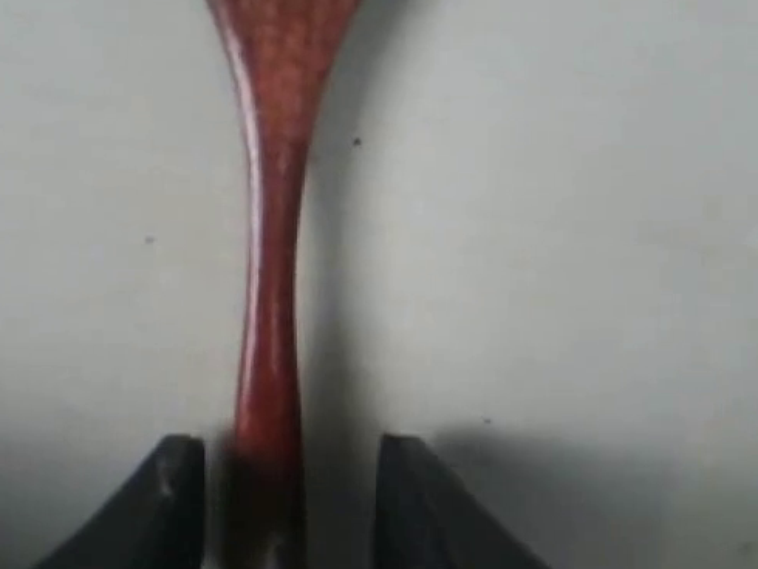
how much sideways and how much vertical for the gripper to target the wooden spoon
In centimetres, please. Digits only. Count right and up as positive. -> (-0.2, +7.2)
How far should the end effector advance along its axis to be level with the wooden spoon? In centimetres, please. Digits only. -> 1.4
